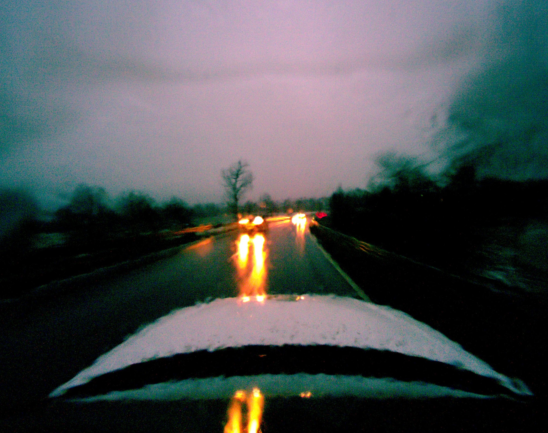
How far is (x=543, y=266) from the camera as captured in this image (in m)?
5.38

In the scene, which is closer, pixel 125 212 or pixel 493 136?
pixel 493 136

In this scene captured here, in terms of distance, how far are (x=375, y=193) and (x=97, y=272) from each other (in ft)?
44.6

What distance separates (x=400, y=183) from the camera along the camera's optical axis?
11420mm

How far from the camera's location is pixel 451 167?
21.2ft

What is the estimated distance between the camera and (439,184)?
699cm

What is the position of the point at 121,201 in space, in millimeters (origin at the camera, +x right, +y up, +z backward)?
(-13347, 1330, -19389)

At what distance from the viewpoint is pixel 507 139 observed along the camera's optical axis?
5.05 meters

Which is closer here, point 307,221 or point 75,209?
point 307,221

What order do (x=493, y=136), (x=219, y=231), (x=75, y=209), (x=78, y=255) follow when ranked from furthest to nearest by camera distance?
(x=75, y=209)
(x=219, y=231)
(x=78, y=255)
(x=493, y=136)

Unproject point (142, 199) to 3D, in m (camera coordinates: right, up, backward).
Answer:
(-11.76, 1.55, -19.71)

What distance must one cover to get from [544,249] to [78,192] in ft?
174

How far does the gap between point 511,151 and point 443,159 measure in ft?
6.78

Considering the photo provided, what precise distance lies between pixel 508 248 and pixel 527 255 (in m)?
1.19

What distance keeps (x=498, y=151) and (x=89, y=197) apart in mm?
53010

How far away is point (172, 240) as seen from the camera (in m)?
12.3

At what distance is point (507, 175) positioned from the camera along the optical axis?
5139mm

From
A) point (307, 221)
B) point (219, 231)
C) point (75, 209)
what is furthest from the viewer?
point (75, 209)

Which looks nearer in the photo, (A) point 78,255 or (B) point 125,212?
(A) point 78,255

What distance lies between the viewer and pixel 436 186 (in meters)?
7.10

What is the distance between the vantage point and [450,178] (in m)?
6.90

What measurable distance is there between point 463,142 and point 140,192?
72.4ft

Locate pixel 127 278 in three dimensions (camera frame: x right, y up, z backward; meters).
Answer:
(-3.48, -1.46, -5.29)
